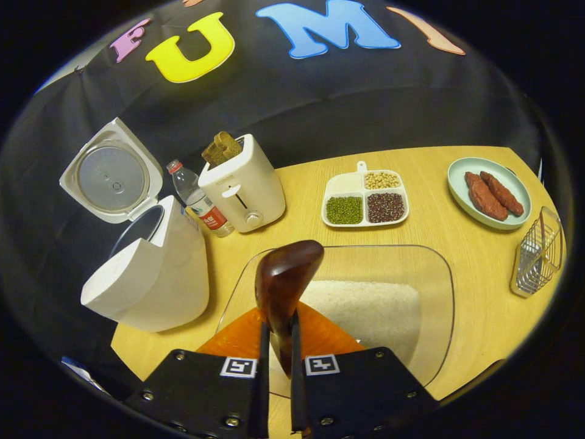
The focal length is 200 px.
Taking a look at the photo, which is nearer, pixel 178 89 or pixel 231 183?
pixel 231 183

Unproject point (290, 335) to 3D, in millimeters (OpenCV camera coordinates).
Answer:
(0, 80, 101)

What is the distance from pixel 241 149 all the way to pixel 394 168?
0.34 meters

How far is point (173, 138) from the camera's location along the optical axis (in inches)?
22.00

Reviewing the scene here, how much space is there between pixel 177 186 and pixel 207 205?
0.253ft

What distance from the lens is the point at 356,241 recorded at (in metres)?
0.31

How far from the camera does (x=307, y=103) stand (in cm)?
45.7

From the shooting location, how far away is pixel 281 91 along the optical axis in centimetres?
43.6

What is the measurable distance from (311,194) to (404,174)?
220 millimetres

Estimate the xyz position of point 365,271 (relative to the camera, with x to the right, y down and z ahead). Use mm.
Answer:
(103, 81, 254)

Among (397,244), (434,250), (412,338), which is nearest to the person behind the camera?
(412,338)

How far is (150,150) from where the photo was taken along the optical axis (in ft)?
1.90

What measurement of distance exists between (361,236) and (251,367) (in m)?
0.28

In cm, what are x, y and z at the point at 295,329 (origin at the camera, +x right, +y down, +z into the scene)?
(0.3, 7.2, 9.7)

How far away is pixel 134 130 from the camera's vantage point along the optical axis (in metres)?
0.50

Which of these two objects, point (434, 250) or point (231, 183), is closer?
point (434, 250)

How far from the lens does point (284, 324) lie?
0.10m

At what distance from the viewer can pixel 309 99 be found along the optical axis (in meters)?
0.45

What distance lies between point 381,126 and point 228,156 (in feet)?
1.41

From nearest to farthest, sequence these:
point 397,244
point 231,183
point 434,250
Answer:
point 434,250
point 397,244
point 231,183

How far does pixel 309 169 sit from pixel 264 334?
0.50 metres

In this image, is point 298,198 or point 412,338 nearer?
point 412,338

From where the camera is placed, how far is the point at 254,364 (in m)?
0.06
